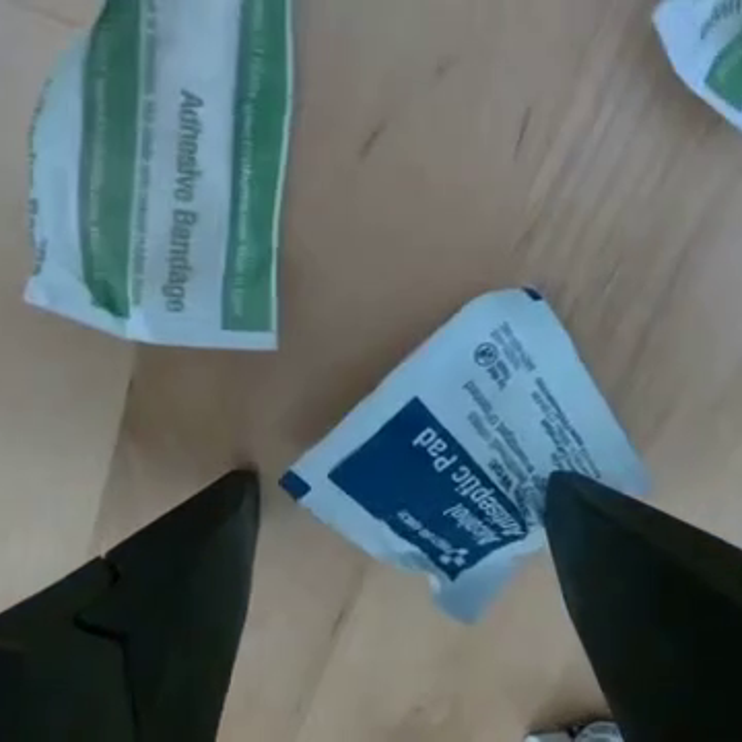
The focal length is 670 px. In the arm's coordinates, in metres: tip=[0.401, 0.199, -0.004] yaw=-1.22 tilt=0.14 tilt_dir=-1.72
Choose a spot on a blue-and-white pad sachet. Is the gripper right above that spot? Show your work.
Blue-and-white pad sachet: pixel (464, 454)
Going straight down, the gripper lands at: (397, 495)
Offset right in the image ≈ 0.007 m
Offset up in the image ≈ 0.013 m
Image right, in the arm's axes = (cos(yaw), sin(yaw)) = (cos(-1.22), sin(-1.22)) = (0.344, -0.939)
Image up, in the arm's axes = (-sin(yaw), cos(yaw)) = (0.939, 0.344)
Move = offset right × image right + offset up × image up = 0.007 × (0.344, -0.939) + 0.013 × (0.939, 0.344) = (0.015, -0.002) m
New position = tip + move = (0.401, 0.199) + (0.015, -0.002) = (0.416, 0.197) m
Length of the move = √(0.015² + (-0.002)²) = 0.015 m
Lined up (within 0.02 m)? 0.015 < 0.02, so yes
